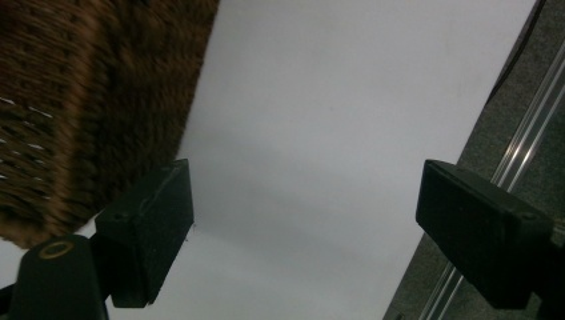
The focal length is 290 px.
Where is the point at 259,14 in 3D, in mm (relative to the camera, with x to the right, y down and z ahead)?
(-16, -101, 199)

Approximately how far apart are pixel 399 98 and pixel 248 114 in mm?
112

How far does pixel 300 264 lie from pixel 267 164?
0.09 metres

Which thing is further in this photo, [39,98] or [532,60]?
[532,60]

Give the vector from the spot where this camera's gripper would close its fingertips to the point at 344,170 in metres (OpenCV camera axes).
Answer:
(0.039, 0.001, 0.111)

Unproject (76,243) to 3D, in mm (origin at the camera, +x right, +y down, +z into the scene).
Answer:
(-44, 18, 62)

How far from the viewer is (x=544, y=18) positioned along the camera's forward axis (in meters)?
0.84

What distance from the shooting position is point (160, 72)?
15.2cm

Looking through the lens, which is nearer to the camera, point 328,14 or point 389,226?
point 328,14

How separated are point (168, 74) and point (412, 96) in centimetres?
16.8

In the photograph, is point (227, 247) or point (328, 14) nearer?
point (328, 14)

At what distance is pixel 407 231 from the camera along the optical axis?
0.768ft

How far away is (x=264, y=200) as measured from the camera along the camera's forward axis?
22.6cm

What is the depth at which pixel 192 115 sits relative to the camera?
0.695 feet

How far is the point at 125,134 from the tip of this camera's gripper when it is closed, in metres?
0.09

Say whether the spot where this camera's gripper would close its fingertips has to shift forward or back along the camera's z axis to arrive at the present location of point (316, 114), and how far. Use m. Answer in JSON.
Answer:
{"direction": "forward", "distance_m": 0.102}

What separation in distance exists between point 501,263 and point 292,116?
16.4cm

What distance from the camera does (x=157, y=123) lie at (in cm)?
17.0

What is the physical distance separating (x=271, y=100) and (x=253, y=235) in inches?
4.19

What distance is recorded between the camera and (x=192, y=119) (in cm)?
21.2

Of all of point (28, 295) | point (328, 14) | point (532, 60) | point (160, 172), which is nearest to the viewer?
point (28, 295)

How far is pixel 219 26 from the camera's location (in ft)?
0.66

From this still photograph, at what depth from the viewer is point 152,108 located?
158 mm

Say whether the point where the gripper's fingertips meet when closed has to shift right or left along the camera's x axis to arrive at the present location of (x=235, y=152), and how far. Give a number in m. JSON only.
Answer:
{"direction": "left", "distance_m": 0.044}

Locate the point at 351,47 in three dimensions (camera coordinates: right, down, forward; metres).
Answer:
(0.049, -0.080, 0.205)

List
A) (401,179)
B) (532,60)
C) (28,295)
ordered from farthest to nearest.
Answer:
1. (532,60)
2. (401,179)
3. (28,295)
